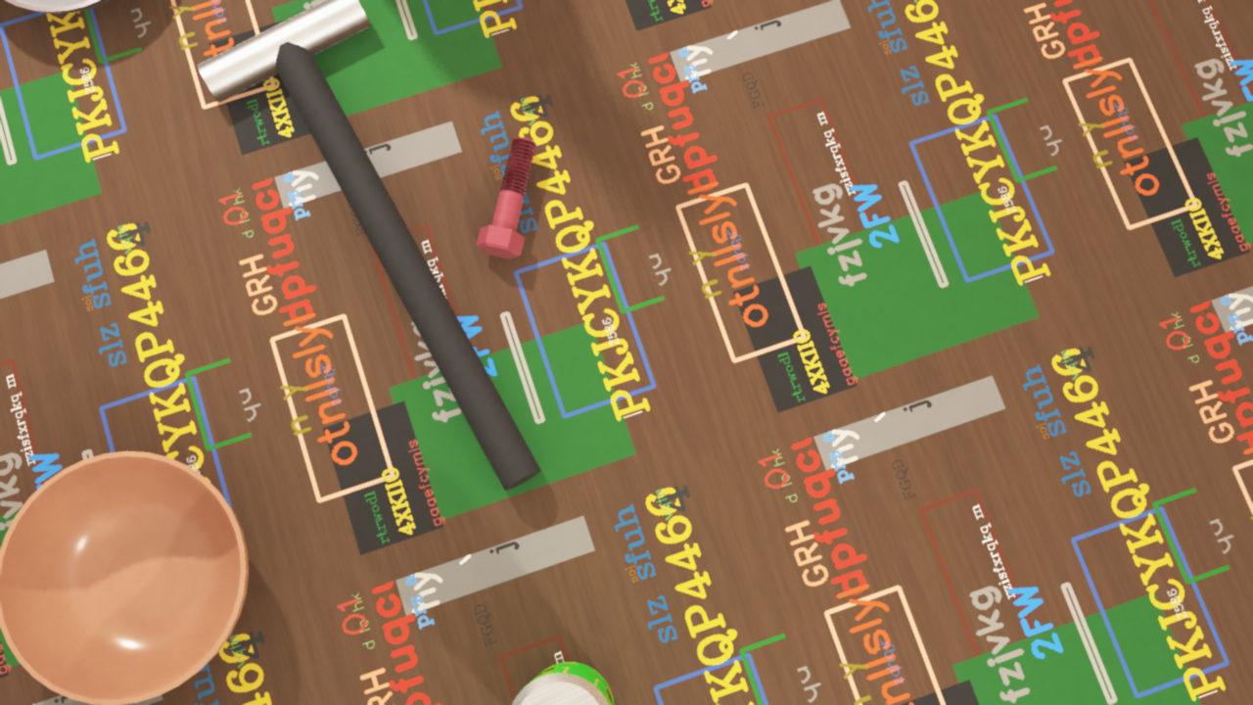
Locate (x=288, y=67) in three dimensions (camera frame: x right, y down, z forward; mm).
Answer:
(-216, -182, 794)

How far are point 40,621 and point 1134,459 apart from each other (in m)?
0.662

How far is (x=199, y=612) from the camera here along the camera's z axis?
2.444 feet

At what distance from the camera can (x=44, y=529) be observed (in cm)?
72.8

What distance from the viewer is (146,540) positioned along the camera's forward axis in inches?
29.70

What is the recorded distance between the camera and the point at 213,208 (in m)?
0.801

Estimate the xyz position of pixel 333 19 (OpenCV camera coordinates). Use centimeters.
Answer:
(-18.8, -21.4, 80.0)

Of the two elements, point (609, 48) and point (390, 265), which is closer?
point (390, 265)

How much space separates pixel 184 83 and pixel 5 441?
254 millimetres

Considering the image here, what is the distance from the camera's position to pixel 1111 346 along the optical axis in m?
0.787

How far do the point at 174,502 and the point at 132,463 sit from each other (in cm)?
3.9

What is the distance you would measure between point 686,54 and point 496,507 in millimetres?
322

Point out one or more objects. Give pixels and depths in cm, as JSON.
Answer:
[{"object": "bolt", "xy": [509, 204], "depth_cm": 78.2}, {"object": "hammer", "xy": [375, 211], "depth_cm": 77.5}]

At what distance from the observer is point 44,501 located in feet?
2.357

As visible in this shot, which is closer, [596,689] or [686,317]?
[596,689]

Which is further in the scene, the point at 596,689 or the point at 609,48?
the point at 609,48

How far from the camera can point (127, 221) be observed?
2.620 feet

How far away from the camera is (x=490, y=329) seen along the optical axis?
2.580 ft
